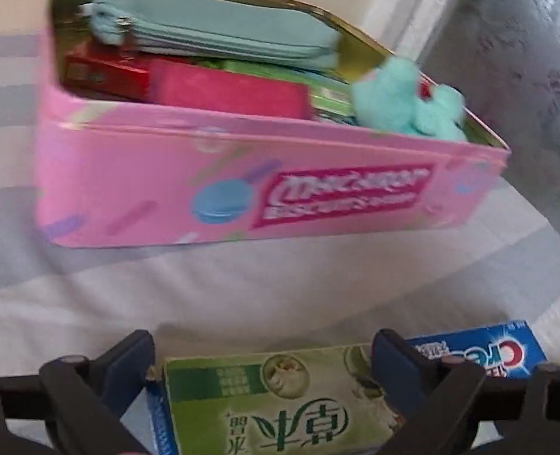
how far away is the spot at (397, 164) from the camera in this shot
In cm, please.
22
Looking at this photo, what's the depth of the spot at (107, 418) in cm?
7
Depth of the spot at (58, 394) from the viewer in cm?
8
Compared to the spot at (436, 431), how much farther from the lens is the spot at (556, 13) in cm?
38
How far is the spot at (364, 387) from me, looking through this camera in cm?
15
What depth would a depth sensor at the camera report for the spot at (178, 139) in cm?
16
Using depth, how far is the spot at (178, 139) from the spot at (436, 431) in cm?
13
